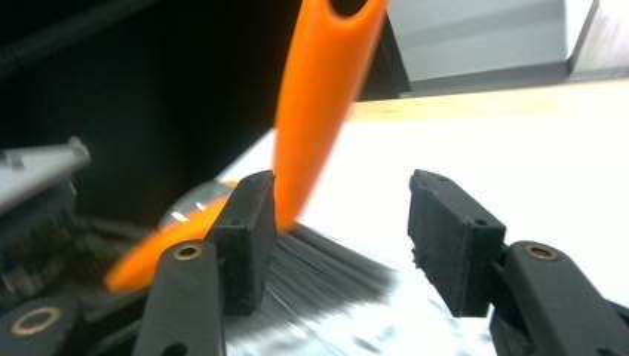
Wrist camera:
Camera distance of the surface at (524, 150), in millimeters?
307 millimeters
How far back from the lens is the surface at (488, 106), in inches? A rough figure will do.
16 inches
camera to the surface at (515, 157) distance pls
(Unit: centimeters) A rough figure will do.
30 centimeters
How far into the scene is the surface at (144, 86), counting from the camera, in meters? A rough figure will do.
0.82 meters
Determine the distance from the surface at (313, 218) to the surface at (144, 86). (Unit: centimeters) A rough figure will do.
68 centimeters
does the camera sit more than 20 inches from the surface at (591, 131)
Nope
